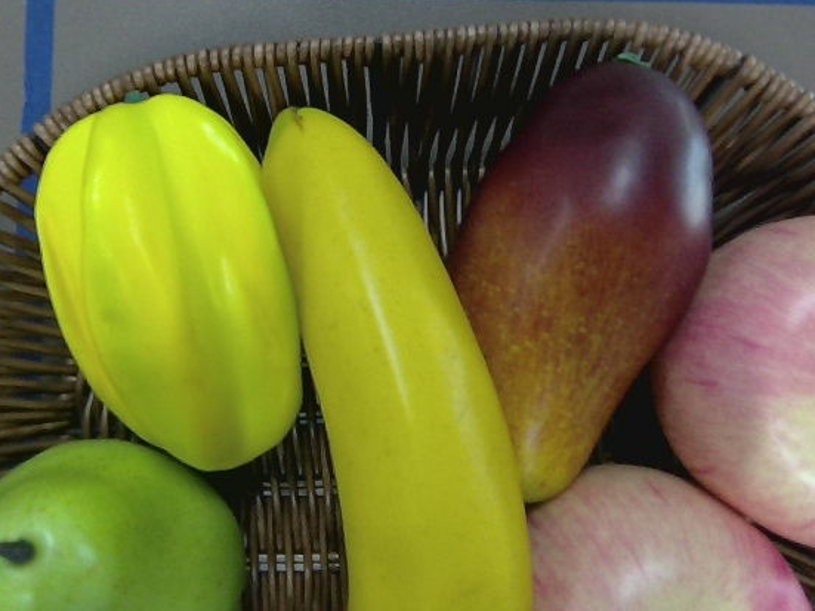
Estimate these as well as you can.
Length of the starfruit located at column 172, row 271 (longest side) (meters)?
approx. 0.100 m

